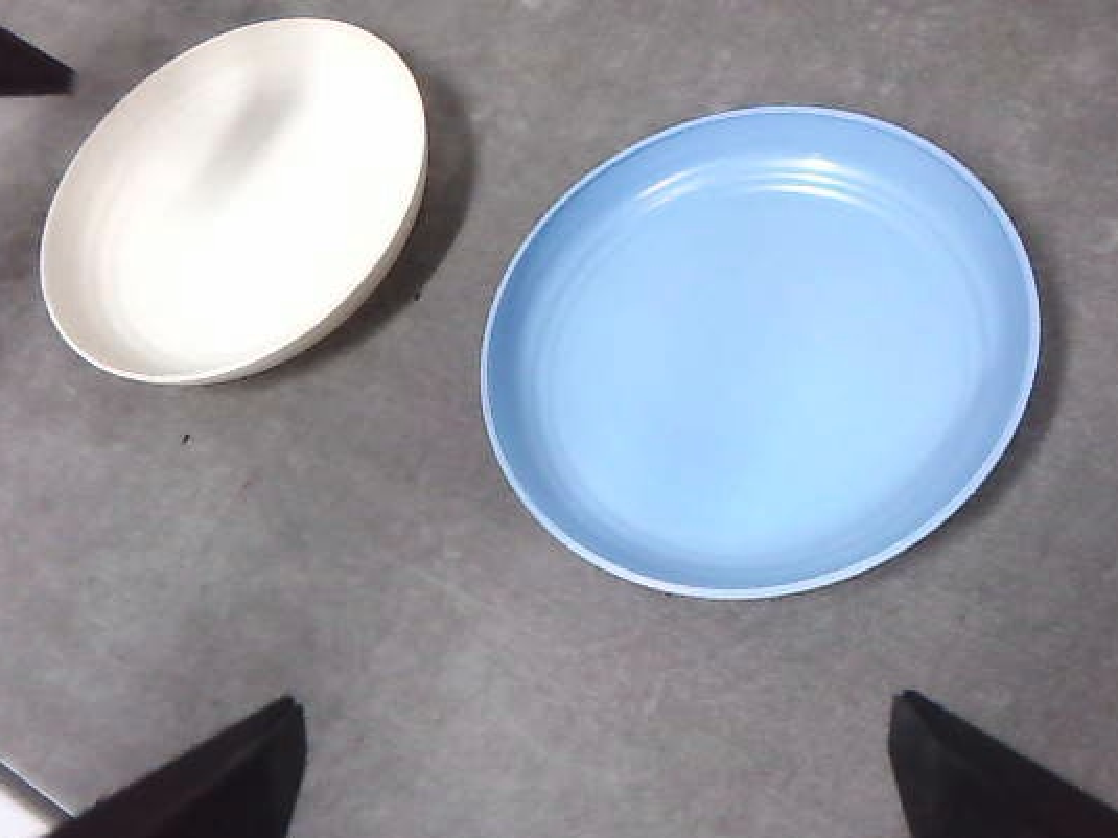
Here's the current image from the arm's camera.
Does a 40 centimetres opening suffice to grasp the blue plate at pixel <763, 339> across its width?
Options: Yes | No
Yes
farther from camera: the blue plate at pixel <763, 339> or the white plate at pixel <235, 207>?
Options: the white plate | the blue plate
the white plate
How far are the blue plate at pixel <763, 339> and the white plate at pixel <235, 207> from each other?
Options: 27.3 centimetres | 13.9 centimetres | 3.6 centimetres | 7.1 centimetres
27.3 centimetres
